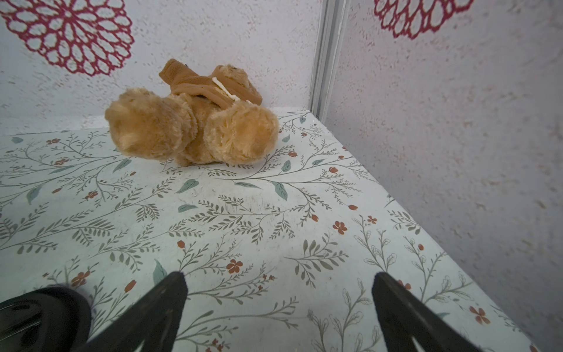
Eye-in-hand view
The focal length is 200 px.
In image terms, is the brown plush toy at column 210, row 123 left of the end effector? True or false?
true
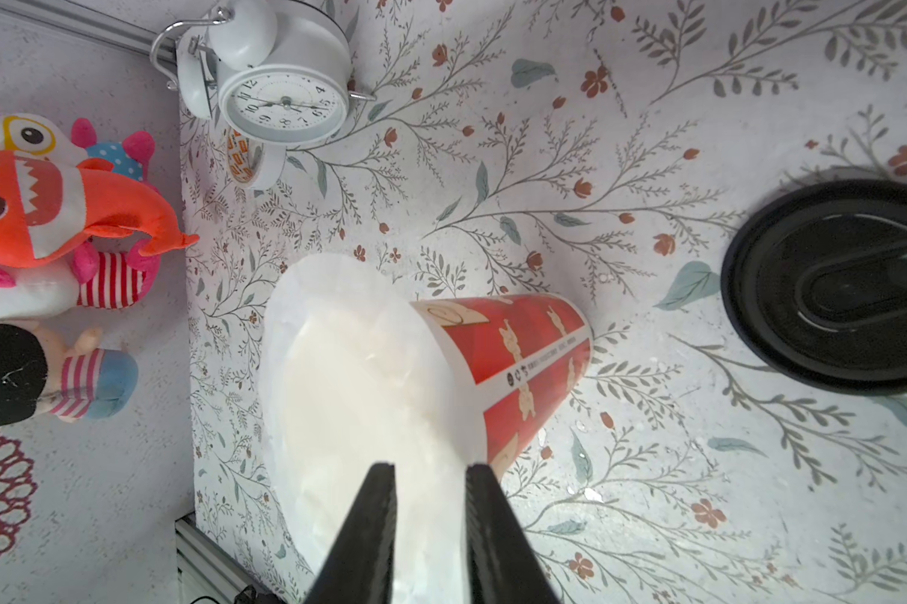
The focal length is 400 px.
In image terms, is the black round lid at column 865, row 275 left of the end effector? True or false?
false
